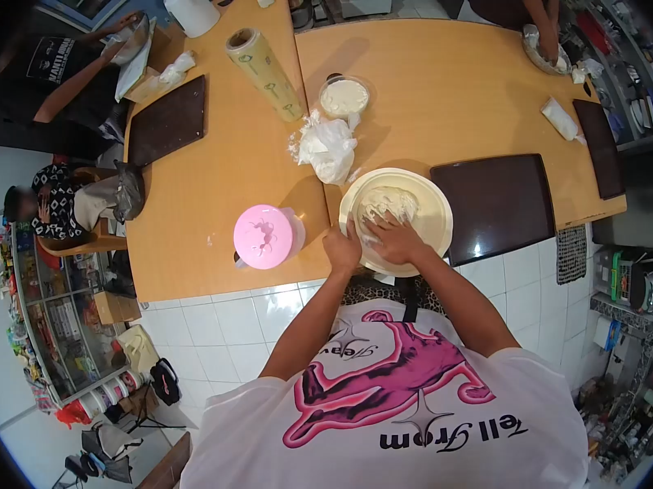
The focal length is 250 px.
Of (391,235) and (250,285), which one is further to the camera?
(250,285)

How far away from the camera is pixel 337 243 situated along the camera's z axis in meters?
0.486

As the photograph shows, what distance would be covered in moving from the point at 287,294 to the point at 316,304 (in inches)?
40.58

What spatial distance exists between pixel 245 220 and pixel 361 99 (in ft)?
1.281

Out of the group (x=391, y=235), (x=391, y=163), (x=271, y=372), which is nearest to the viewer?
(x=271, y=372)

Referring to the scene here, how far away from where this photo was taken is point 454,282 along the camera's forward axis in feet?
1.231

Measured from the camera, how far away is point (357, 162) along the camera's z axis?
1.865 feet

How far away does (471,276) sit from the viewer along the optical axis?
1.232 meters

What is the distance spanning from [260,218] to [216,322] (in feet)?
4.209

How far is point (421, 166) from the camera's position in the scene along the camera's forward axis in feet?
1.755

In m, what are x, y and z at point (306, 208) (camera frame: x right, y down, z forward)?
(-0.047, -0.086, 0.591)

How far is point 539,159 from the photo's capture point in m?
0.480

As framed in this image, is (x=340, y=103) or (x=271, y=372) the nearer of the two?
(x=271, y=372)

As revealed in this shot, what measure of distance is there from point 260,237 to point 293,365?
0.223 metres

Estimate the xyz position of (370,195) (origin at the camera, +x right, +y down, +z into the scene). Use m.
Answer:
(0.098, -0.110, 0.546)

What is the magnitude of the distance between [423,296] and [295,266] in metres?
0.312

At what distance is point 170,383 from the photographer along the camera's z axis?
4.936 feet

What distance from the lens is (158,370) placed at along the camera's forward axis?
1494 mm

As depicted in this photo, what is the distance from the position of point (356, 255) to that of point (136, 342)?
6.670 feet

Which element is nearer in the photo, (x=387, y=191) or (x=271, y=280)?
(x=387, y=191)

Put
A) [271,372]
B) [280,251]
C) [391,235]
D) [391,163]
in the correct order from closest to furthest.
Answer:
[271,372] < [280,251] < [391,235] < [391,163]

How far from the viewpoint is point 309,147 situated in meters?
0.532

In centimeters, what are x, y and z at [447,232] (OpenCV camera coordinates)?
(25.4, -2.5, 48.6)
